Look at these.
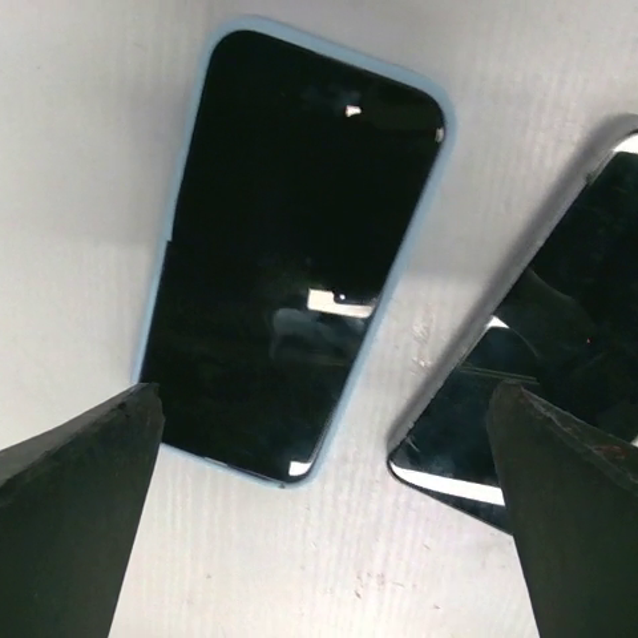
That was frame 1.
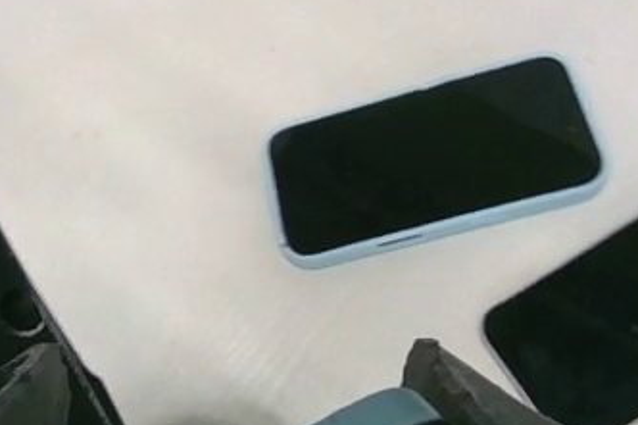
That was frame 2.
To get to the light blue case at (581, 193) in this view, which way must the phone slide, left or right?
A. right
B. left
A. right
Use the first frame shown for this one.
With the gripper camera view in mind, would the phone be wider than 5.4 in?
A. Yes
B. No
B. No
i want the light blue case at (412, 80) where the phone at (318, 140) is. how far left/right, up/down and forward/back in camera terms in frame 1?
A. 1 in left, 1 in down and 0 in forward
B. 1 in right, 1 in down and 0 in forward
A. 1 in left, 1 in down and 0 in forward
